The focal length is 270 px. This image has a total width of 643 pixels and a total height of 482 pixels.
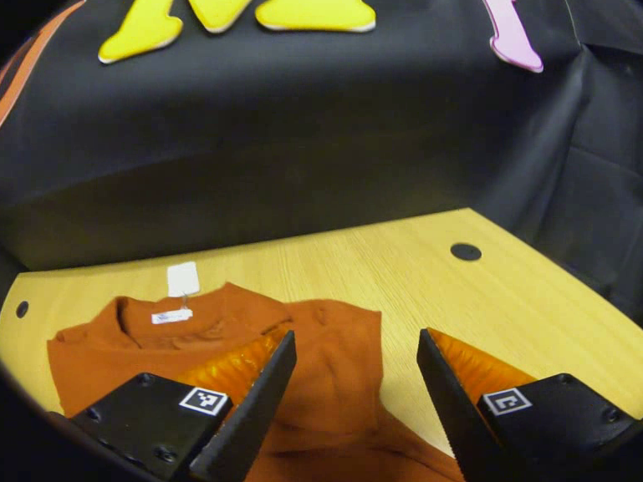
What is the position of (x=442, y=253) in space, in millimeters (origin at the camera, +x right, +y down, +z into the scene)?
(183, 23, 375)

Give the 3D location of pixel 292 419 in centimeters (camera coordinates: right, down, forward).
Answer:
(-3.2, 16.7, 17.4)

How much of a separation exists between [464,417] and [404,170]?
0.386 metres

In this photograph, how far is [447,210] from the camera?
47.8 centimetres

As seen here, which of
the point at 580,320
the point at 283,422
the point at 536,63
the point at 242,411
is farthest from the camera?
the point at 536,63

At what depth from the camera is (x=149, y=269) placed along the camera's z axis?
375 millimetres

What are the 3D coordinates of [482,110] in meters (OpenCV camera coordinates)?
(0.256, -0.244, 0.330)

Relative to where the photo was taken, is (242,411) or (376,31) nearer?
(242,411)

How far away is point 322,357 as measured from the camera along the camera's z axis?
23.9cm

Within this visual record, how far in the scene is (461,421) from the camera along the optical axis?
2.57 inches

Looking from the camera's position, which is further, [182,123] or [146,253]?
[146,253]

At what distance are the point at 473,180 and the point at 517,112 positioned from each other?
186mm

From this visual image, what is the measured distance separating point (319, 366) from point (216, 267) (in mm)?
229

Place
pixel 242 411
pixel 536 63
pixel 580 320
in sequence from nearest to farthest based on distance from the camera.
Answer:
1. pixel 242 411
2. pixel 580 320
3. pixel 536 63

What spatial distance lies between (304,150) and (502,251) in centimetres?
35.6

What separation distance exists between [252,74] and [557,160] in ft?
2.237

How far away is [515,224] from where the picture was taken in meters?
0.521

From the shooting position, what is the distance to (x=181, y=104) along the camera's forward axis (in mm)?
245

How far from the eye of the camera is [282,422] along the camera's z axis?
17.1cm

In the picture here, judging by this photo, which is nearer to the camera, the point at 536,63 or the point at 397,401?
the point at 397,401

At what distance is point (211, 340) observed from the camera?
0.256 meters

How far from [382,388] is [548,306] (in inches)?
9.66

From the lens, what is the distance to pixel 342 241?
42.2cm
